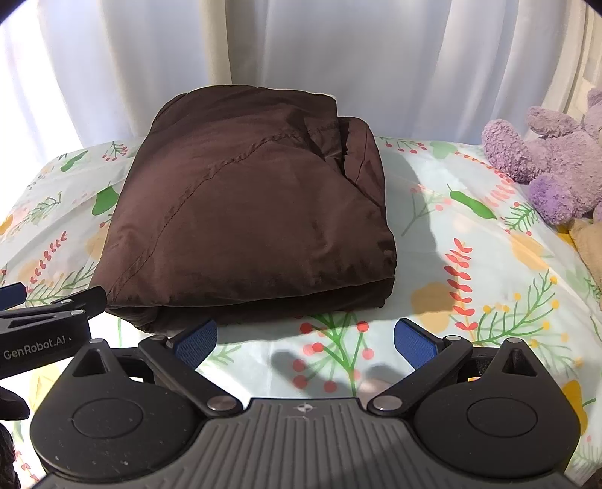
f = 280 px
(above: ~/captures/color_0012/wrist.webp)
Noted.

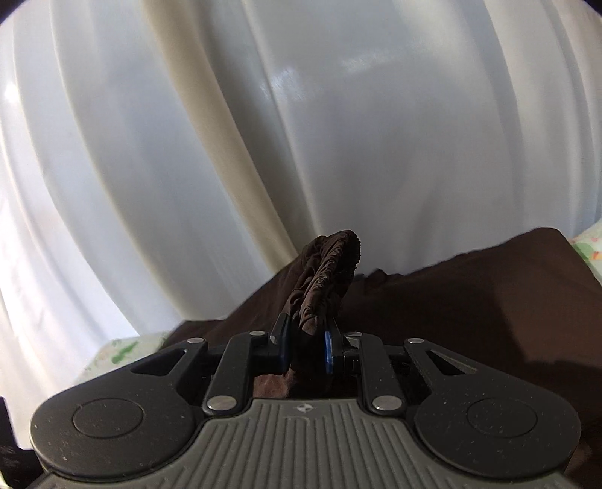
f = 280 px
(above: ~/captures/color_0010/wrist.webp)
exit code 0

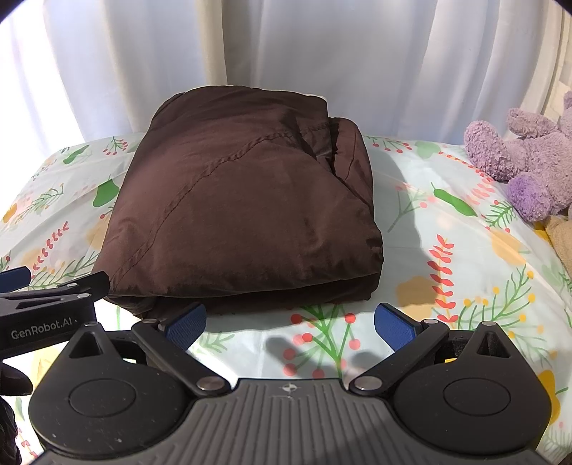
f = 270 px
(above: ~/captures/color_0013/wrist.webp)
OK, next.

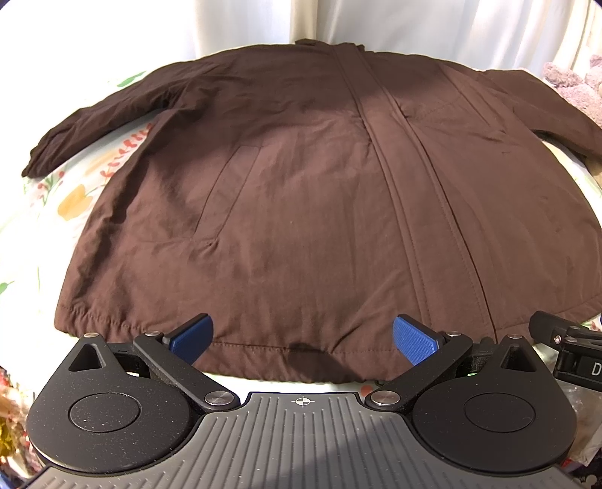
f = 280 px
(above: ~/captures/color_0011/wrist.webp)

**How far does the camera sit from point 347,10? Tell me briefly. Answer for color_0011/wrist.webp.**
I'd estimate 0.283 metres.

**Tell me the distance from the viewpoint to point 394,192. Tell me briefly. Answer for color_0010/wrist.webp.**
The depth is 0.345 metres.

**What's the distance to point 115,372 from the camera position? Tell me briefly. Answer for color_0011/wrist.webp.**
Maybe 0.061 metres.

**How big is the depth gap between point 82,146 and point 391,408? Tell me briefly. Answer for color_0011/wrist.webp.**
Estimated 0.194 metres.

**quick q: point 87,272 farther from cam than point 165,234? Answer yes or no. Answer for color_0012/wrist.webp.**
yes

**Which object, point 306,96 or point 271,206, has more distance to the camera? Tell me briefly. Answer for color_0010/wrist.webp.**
Point 271,206 is more distant.

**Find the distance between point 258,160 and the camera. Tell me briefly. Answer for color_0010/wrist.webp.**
Roughly 0.334 metres from the viewpoint.

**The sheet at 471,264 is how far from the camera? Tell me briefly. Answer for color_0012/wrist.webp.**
The depth is 0.291 metres.

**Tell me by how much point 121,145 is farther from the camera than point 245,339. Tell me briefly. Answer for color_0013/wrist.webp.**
Roughly 0.214 metres.

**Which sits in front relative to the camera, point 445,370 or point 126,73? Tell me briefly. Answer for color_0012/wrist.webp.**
The closer one is point 445,370.

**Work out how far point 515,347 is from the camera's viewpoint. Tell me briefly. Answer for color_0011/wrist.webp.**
Roughly 0.070 metres from the viewpoint.

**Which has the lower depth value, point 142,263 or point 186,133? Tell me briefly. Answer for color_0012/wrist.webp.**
It looks like point 142,263 is nearer.

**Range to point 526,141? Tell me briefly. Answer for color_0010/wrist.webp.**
0.268 metres, roughly.

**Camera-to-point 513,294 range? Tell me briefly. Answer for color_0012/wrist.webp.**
0.261 metres.

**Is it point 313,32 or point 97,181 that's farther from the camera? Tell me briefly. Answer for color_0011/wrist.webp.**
Point 313,32, by depth.

